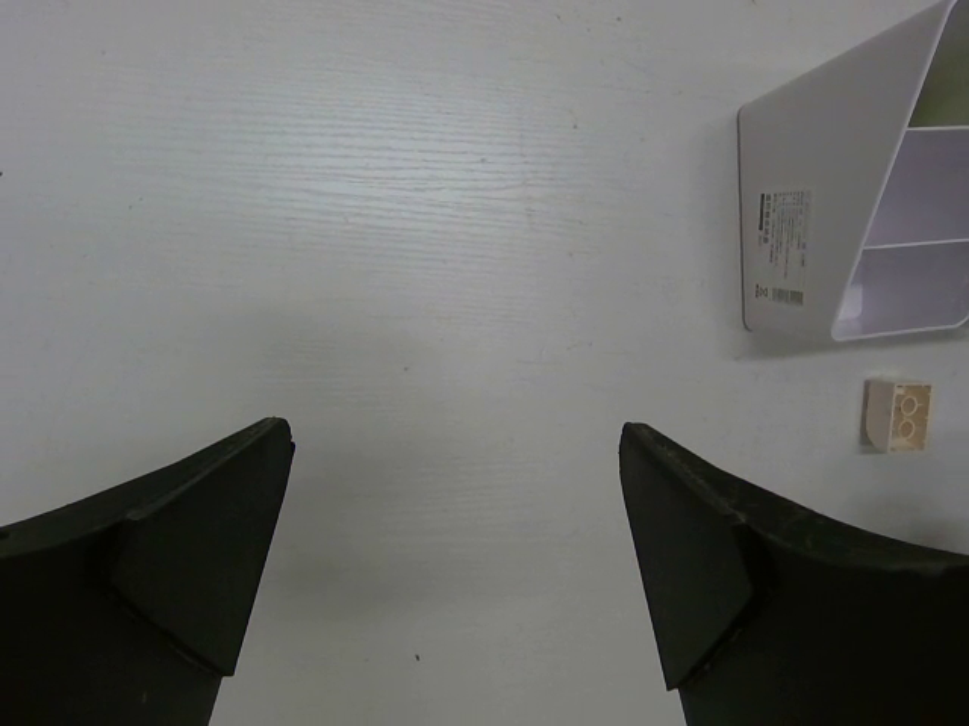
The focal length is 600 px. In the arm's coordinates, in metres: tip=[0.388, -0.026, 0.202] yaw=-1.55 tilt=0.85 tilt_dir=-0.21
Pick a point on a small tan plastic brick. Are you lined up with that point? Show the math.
Small tan plastic brick: pixel (897, 412)
Spot straight below the gripper: (380, 376)
Offset right in the picture ≈ 0.336 m
Offset up in the picture ≈ -0.028 m
Picture right, in the arm's axes = (cos(yaw), sin(yaw)) = (cos(-1.55), sin(-1.55)) = (0.021, -1.000)
Picture up, in the arm's axes = (-sin(yaw), cos(yaw)) = (1.000, 0.021)
Move = offset right × picture right + offset up × picture up = 0.336 × (0.021, -1.000) + (-0.028) × (1.000, 0.021) = (-0.021, -0.337) m
New position = tip + move = (0.388, -0.026) + (-0.021, -0.337) = (0.367, -0.363) m
Distance to move = √((-0.021)² + (-0.337)²) = 0.338 m
Lined up (within 0.02 m)? 0.338 ≥ 0.02, so no
